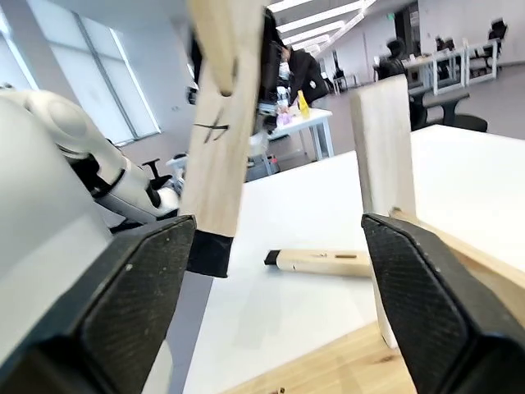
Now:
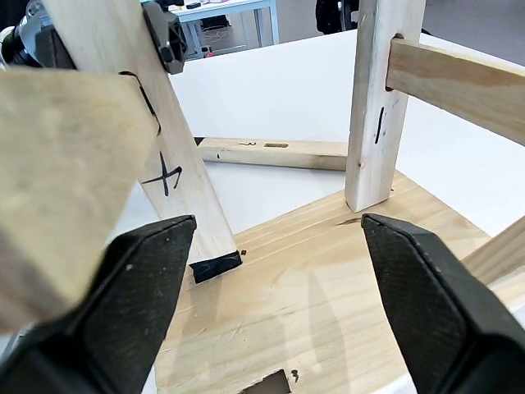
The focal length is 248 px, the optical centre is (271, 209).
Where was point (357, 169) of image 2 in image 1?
hidden
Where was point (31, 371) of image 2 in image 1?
on the gripper
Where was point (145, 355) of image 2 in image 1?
on the gripper
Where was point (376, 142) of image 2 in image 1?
hidden
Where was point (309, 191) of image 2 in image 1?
hidden
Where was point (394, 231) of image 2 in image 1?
on the gripper
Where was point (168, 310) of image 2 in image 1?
on the gripper
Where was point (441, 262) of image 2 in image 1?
on the gripper
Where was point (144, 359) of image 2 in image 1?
on the gripper
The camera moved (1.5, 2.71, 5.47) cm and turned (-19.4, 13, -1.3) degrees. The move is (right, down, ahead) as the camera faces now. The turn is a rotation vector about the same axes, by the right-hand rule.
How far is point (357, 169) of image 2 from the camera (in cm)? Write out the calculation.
In image 1: hidden, so can't triangulate
Depth ≈ 20.2 cm
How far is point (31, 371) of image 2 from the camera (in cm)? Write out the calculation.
In image 1: it moves with the camera, so can't triangulate
Depth ≈ 4.4 cm
